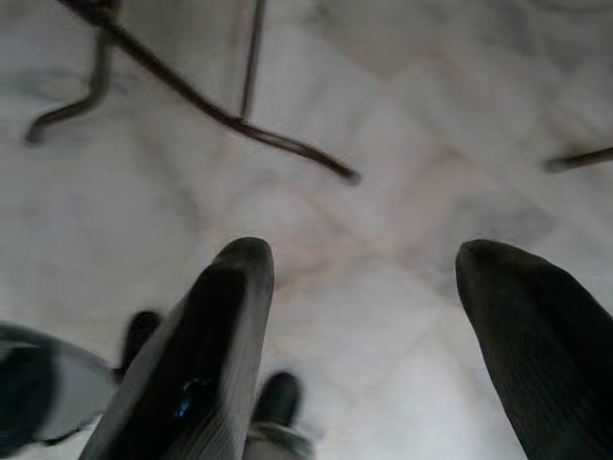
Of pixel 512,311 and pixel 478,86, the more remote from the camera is pixel 478,86.
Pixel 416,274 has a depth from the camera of 68.0 centimetres.
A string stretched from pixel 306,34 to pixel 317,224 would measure 44.2 centimetres.
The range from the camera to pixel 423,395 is 62.8 centimetres.
